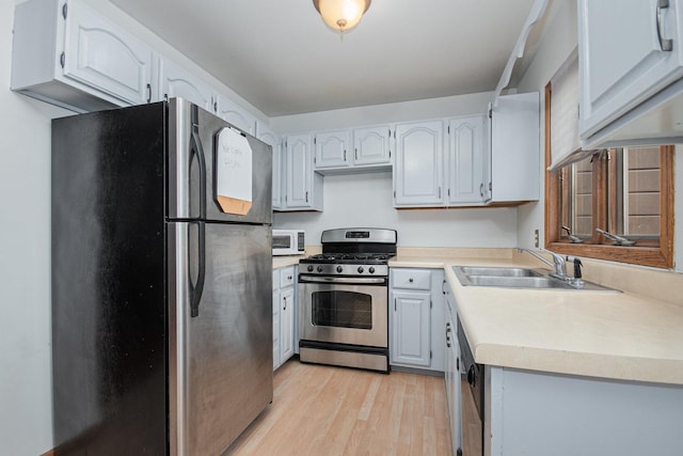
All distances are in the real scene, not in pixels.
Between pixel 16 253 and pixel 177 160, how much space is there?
0.91 meters

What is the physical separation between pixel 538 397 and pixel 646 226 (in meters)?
1.10

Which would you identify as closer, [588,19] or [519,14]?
[588,19]

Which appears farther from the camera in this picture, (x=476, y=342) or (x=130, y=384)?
(x=130, y=384)

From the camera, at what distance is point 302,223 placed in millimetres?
3381

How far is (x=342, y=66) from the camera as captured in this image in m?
2.40

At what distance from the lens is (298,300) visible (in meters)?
2.63

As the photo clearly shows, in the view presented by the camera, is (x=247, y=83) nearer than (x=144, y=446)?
No

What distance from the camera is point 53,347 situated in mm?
1474

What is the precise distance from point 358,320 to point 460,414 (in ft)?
4.42

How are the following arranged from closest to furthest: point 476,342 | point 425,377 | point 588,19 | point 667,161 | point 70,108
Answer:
point 476,342 < point 588,19 < point 667,161 < point 70,108 < point 425,377

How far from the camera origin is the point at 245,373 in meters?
1.65

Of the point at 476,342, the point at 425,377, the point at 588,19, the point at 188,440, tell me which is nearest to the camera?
the point at 476,342

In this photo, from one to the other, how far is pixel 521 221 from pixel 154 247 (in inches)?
109

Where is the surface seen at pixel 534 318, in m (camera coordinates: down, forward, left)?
(0.24, 0.79, -0.51)

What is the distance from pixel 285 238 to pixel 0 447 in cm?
203

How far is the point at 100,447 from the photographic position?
4.43 feet

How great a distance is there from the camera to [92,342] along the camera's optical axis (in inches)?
53.9

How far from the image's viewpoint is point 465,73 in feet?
8.25

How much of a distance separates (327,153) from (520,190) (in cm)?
172

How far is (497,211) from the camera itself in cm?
282

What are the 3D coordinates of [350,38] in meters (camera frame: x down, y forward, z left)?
(-1.31, 2.06, -0.06)

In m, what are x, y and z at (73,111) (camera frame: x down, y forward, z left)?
(-0.62, 1.58, 1.43)
